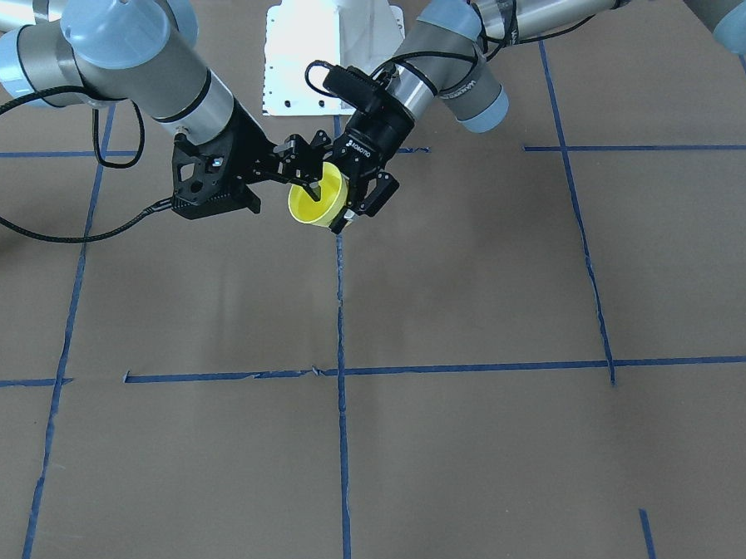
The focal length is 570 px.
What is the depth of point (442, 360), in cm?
84.8
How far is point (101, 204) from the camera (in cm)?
92.7
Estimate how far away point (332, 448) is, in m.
0.79
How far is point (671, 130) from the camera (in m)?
1.05
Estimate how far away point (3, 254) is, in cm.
88.6
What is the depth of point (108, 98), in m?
0.53
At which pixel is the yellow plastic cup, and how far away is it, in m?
(333, 182), 0.768 m
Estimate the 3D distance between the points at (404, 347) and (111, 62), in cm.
52.9
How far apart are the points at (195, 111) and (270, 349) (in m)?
0.39
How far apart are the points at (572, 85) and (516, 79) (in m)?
0.10
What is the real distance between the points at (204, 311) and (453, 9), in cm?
54.4
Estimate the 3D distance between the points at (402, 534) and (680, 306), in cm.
55.6
